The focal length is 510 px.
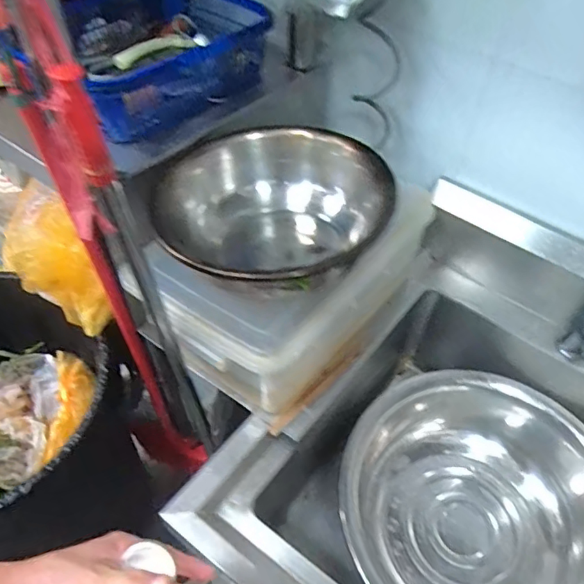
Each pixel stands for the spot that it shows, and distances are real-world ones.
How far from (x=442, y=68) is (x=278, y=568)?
754 millimetres

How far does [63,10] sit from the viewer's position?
807mm

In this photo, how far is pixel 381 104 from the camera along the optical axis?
0.86 m

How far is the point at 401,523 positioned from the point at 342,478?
19.4cm

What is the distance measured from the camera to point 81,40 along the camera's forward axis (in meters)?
0.86

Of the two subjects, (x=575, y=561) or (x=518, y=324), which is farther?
(x=518, y=324)

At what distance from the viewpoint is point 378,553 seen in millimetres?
812

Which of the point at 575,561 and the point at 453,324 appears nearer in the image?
the point at 575,561

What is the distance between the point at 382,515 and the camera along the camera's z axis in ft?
2.95

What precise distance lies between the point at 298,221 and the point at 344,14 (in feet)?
0.91

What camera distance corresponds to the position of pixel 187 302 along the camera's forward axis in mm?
687

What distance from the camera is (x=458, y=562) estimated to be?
2.868ft

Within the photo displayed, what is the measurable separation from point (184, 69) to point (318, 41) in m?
0.26

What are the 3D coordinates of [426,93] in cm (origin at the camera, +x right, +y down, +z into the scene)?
(21.8, -31.9, 83.6)

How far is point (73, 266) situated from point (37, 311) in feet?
1.09

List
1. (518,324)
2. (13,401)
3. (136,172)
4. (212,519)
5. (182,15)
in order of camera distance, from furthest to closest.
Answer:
(13,401), (518,324), (182,15), (136,172), (212,519)

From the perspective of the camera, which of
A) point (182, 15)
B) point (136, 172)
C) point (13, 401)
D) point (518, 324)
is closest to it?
point (136, 172)

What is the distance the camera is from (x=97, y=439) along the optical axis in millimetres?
1228

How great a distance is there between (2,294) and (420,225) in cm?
80.9

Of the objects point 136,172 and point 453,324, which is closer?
point 136,172

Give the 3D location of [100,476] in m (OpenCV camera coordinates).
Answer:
(-0.468, 0.453, 1.260)

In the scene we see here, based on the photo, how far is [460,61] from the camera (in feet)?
2.58

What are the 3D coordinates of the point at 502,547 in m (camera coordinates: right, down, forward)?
(0.375, 0.454, 0.880)
